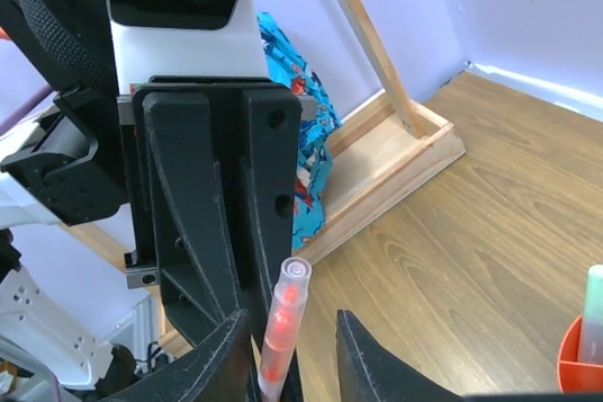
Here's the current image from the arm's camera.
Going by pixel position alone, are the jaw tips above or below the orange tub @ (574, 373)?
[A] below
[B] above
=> B
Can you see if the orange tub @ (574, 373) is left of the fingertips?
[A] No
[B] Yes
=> A
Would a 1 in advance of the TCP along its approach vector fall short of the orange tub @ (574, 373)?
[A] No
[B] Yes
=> B
